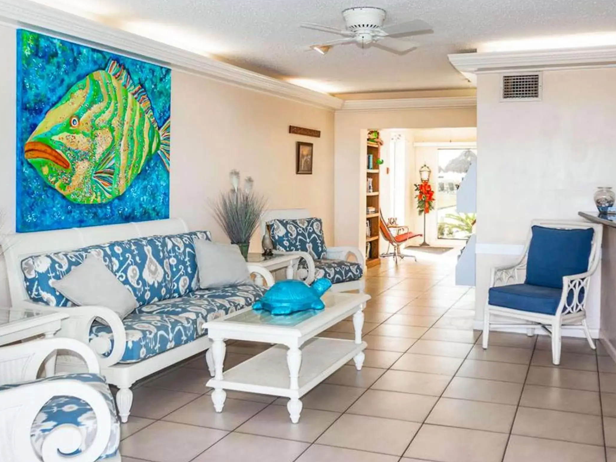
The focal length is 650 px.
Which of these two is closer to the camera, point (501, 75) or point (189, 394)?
point (189, 394)

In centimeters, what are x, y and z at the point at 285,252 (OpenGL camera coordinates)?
(-21, -21, -621)

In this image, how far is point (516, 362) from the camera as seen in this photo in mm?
4525

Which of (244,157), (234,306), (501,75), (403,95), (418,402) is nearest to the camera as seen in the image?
(418,402)

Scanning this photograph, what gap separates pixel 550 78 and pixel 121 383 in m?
4.06

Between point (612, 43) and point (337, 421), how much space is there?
383 centimetres

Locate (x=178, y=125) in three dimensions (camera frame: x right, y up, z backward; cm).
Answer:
(-109, 89, -555)

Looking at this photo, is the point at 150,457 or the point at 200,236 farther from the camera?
the point at 200,236

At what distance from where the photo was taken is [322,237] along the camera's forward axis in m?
7.03

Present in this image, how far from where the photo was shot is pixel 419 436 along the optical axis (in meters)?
3.21

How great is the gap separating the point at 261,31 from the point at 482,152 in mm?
2104

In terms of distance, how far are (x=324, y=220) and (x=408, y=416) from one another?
5.35 m

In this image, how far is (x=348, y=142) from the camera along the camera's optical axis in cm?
879

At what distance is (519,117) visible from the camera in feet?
17.8

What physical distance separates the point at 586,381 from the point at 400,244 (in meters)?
6.91

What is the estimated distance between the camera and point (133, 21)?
4902 mm

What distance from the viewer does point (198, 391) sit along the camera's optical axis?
4014 millimetres

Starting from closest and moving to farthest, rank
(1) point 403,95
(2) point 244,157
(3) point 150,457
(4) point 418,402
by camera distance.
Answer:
(3) point 150,457 → (4) point 418,402 → (2) point 244,157 → (1) point 403,95

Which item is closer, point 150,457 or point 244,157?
point 150,457

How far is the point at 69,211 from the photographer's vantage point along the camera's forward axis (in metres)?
4.44

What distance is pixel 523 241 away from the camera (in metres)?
5.48

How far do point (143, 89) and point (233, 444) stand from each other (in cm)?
299

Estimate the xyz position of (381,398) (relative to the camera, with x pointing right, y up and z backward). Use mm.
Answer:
(430, -984, -3788)
